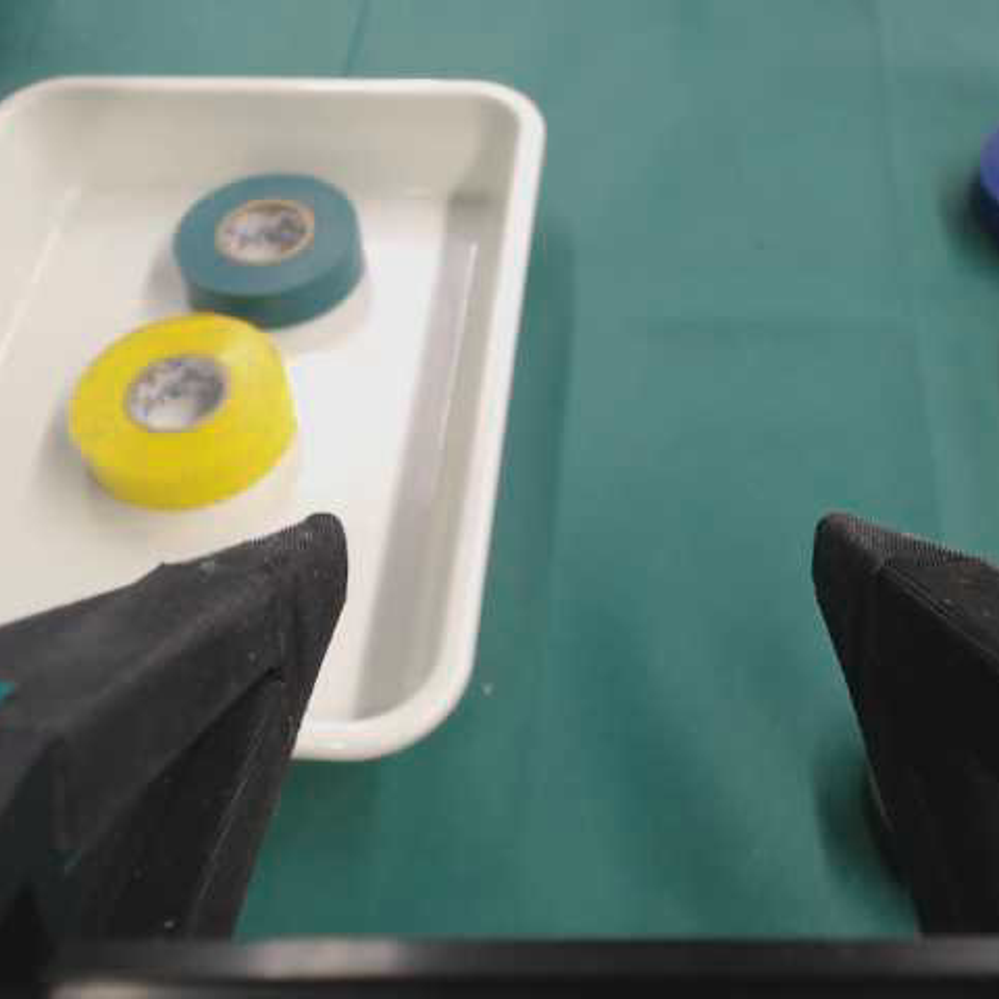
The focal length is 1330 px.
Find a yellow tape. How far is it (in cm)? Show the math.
Pixel: (180, 415)
Opposite edges: (77, 448), (286, 378)
Apparent size = √((286 - 77)² + (448 - 378)²) = 220 px
Real size ≈ 7.5 cm
Depth = focal length · real size / apparent size = 1330 · 7.5 / 220 = 45.3 cm
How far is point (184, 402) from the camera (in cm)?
47.0
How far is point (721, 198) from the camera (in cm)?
55.0
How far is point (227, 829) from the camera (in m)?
0.130
